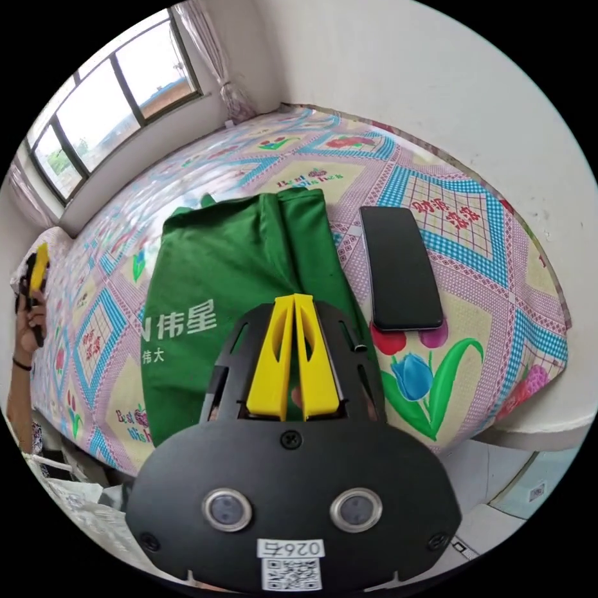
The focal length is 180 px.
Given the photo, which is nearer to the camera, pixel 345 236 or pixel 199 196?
pixel 345 236

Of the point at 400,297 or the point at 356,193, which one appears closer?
the point at 400,297

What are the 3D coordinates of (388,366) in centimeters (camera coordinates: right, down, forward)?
(8.5, 6.3, 15.1)

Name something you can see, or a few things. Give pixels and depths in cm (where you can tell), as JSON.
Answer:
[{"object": "black phone", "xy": [402, 270], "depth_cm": 18.0}, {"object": "patterned bed cover", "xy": [476, 220]}, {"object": "white wall", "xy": [437, 86]}, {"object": "window", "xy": [109, 98]}, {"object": "green t-shirt", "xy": [238, 292]}]

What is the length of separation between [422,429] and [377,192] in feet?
1.139

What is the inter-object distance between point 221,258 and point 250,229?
0.057m

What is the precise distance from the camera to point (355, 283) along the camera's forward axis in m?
0.201

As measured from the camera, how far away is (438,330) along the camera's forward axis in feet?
0.511

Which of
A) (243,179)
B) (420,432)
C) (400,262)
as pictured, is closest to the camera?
(420,432)

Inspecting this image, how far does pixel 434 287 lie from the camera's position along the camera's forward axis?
164 millimetres

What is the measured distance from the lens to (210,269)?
219 millimetres

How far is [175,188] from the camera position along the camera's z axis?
1.499 feet

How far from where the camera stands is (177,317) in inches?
7.67

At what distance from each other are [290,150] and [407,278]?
1.622 ft

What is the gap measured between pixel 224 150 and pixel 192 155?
0.278m

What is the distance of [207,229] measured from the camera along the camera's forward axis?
0.850ft

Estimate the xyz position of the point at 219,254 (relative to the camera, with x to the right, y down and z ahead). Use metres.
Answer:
(-0.108, -0.061, 0.227)

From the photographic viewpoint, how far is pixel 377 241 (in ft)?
0.663
